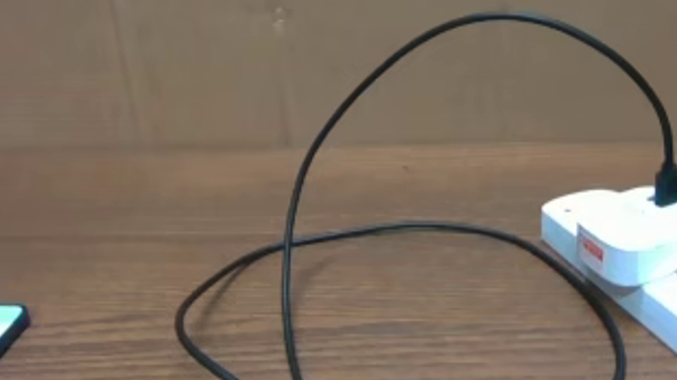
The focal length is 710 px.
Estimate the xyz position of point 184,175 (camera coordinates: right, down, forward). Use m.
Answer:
(-0.133, -0.013, 0.622)

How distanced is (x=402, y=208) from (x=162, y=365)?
21.4cm

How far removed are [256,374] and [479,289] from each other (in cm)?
14.3

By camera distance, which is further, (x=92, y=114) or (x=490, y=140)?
(x=92, y=114)

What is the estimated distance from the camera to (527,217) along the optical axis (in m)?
0.504

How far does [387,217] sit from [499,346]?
162 millimetres

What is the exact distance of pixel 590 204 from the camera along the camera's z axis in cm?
40.9

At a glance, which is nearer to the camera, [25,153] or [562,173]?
[562,173]

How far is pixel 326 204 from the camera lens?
55.1 centimetres

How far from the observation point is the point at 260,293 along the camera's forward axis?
1.487ft

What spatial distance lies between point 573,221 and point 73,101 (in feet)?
1.586

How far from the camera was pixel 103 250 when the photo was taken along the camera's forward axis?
0.522m

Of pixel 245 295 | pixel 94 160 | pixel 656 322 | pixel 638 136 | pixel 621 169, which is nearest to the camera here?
pixel 656 322

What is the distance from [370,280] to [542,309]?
0.355 feet

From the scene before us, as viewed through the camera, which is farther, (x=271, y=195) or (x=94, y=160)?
(x=94, y=160)

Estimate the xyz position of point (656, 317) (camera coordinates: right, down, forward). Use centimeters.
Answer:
(17.0, 6.8, 37.1)

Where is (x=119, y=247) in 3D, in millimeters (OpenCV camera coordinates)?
(-159, 42, 523)

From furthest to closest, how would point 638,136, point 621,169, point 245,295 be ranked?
point 638,136 > point 621,169 > point 245,295

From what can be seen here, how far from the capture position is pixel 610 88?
23.02 inches

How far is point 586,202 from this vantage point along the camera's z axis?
44.6 centimetres

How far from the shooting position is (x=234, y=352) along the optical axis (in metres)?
0.402

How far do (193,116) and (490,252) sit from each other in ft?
1.078

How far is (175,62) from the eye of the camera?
64.8 cm
